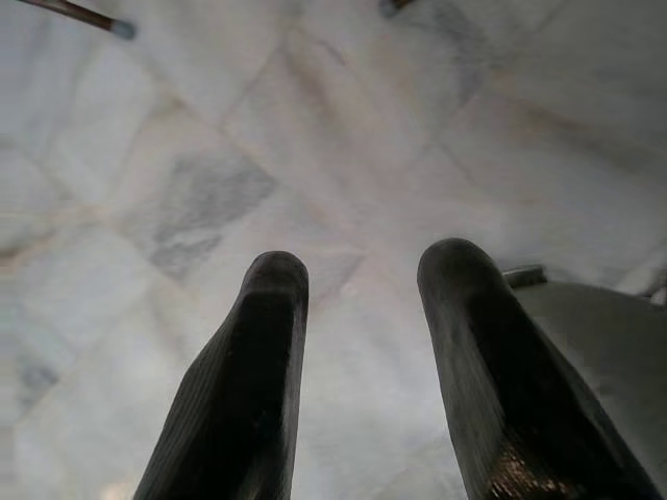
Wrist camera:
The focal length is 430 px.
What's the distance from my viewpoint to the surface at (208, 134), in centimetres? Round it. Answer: approx. 71 cm
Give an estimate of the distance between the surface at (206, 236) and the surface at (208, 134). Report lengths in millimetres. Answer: approx. 174 mm
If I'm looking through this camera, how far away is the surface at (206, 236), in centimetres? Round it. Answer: approx. 69 cm
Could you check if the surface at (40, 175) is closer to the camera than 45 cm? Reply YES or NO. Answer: NO
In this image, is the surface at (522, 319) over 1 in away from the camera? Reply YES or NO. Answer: YES
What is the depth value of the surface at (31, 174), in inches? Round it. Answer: approx. 32 in
